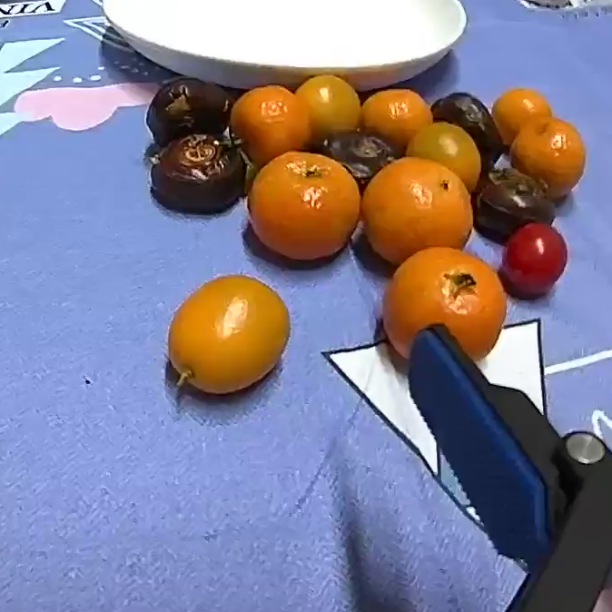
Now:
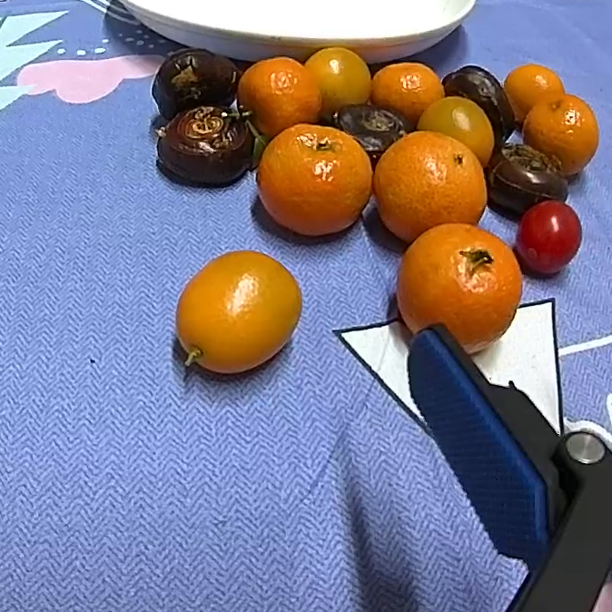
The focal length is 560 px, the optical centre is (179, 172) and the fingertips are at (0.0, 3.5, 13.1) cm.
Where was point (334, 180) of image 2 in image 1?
[323, 206]
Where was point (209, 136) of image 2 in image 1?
[201, 164]
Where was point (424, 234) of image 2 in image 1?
[411, 258]
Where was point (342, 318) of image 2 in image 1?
[331, 340]
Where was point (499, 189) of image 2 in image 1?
[486, 212]
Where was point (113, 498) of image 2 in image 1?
[107, 512]
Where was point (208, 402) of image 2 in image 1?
[199, 421]
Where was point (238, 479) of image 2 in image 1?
[228, 494]
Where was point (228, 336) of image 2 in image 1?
[219, 356]
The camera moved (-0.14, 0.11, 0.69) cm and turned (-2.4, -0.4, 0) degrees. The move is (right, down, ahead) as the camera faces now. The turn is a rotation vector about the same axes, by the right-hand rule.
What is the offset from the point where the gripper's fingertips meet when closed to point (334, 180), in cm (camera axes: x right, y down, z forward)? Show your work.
Same point in image 1: (323, 206)
Lens distortion: small
With the camera's turn undone = (323, 206) rotated by (2.4, 0.4, 0) degrees = (327, 183)
Disparity in x = 327 - 334 = -7 px, too small to triangulate
Estimated depth ≈ 19.9 cm
Right of the camera ≈ 5.7 cm
Down from the camera ≈ 0.3 cm
From the fingertips = (right, down, depth) - fingertips = (5.7, 0.3, 19.9) - (0.0, 3.5, 13.1) = (5.7, -3.2, 6.8) cm
Between the fingers? no
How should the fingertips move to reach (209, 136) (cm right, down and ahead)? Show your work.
Same point in image 1: (201, 164)
Lens distortion: small
With the camera's turn undone = (201, 164) rotated by (2.4, 0.4, 0) degrees = (205, 141)
Disparity in y = 141 - 136 = 5 px, too small to triangulate
Estimated depth ≈ 23.8 cm
Right of the camera = (x - centre x) * depth / focal length = (209 - 179) * 23.8 / 560 = 1.3 cm
Down from the camera = (y - centre y) * depth / focal length = (136 - 172) * 23.8 / 560 = -1.5 cm
From the fingertips = (right, down, depth) - fingertips = (1.3, -1.5, 23.8) - (0.0, 3.5, 13.1) = (1.3, -5.0, 10.7) cm
Between the fingers? no
